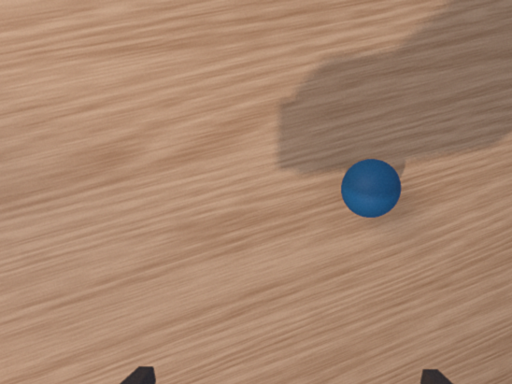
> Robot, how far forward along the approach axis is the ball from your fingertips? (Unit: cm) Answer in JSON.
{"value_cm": 12.9}
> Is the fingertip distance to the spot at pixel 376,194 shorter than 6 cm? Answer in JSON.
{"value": false}
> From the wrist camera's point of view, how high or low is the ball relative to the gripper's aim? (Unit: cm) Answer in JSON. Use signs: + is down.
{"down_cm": -2.4}
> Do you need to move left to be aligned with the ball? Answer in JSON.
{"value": false}
